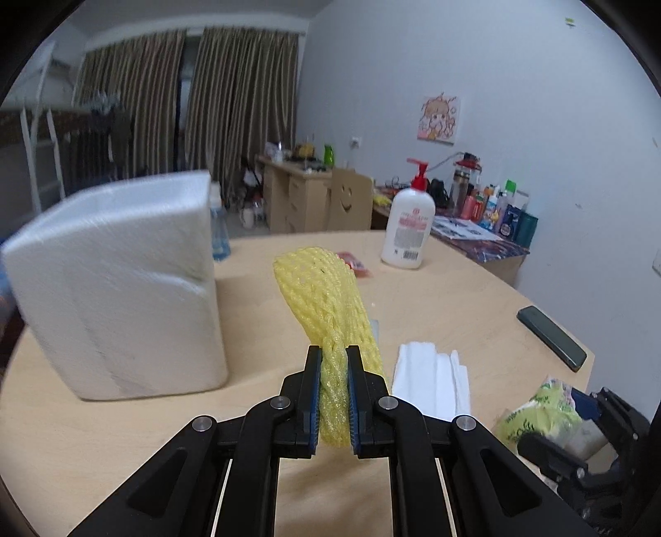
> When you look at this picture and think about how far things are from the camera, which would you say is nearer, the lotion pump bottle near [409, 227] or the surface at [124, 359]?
the surface at [124, 359]
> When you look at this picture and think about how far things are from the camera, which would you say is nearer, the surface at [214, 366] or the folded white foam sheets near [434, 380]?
the surface at [214, 366]
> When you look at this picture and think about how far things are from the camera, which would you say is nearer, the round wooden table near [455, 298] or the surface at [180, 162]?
the round wooden table near [455, 298]
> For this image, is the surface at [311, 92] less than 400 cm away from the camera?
yes
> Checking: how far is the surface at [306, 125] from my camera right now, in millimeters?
2684 mm
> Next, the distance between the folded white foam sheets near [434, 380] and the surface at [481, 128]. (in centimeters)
130.5 cm
